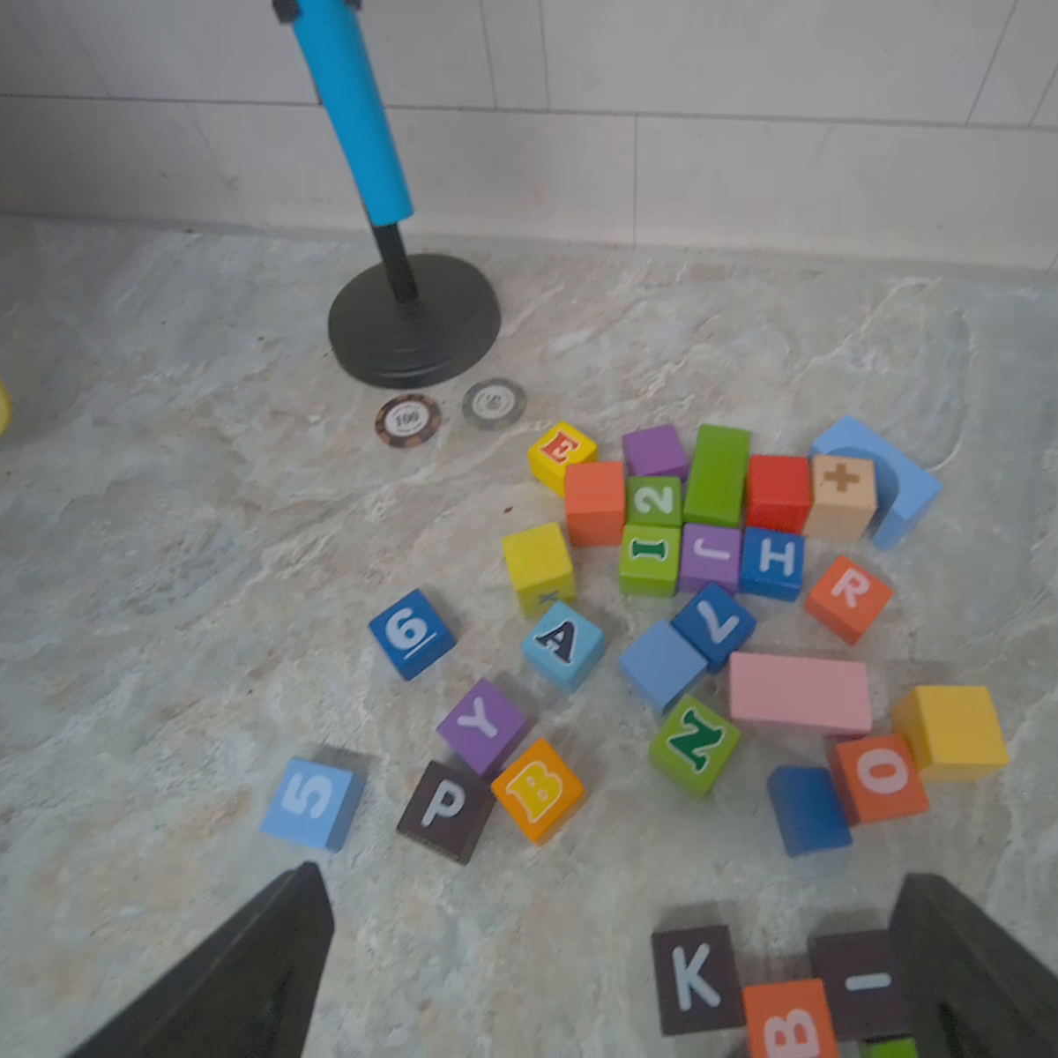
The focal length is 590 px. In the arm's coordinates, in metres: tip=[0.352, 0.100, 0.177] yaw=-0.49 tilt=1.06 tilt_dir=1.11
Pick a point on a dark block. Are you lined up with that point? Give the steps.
Dark block: pixel (695, 953)
Spot straight below the gripper: (629, 956)
Gap right in the image ≈ 0.025 m
Gap up in the image ≈ 0.001 m
Image right, in the arm's axes = (cos(yaw), sin(yaw)) = (cos(-0.49), sin(-0.49)) = (0.882, -0.471)
Image up, in the arm's axes = (-sin(yaw), cos(yaw)) = (0.471, 0.882)
Move = gap right × image right + gap up × image up = 0.025 × (0.882, -0.471) + 0.001 × (0.471, 0.882) = (0.023, -0.011) m
Target = tip + move = (0.352, 0.100) + (0.023, -0.011) = (0.375, 0.089) m
Distance to move = √(0.023² + (-0.011)²) = 0.025 m
Lined up (within 0.02 m)? 0.025 ≥ 0.02, so no
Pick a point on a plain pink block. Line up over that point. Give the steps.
Plain pink block: pixel (788, 692)
Spot straight below the gripper: (629, 956)
Gap right in the image ≈ 0.073 m
Gap up in the image ≈ 0.093 m
Image right, in the arm's axes = (cos(yaw), sin(yaw)) = (cos(-0.49), sin(-0.49)) = (0.882, -0.471)
Image up, in the arm's axes = (-sin(yaw), cos(yaw)) = (0.471, 0.882)
Move = gap right × image right + gap up × image up = 0.073 × (0.882, -0.471) + 0.093 × (0.471, 0.882) = (0.108, 0.048) m
Target = tip + move = (0.352, 0.100) + (0.108, 0.048) = (0.460, 0.148) m
Distance to move = √(0.108² + 0.048²) = 0.118 m
Lined up already (within 0.02 m)? 0.118 ≥ 0.02, so no
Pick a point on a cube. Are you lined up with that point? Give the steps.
Cube: pixel (413, 633)
Spot straight below the gripper: (629, 956)
Gap right in the image ≈ -0.104 m
Gap up in the image ≈ 0.123 m
Image right, in the arm's axes = (cos(yaw), sin(yaw)) = (cos(-0.49), sin(-0.49)) = (0.882, -0.471)
Image up, in the arm's axes = (-sin(yaw), cos(yaw)) = (0.471, 0.882)
Move = gap right × image right + gap up × image up = -0.104 × (0.882, -0.471) + 0.123 × (0.471, 0.882) = (-0.034, 0.157) m
Target = tip + move = (0.352, 0.100) + (-0.034, 0.157) = (0.318, 0.257) m
Distance to move = √((-0.034)² + 0.157²) = 0.161 m
Lined up (within 0.02 m)? 0.161 ≥ 0.02, so no
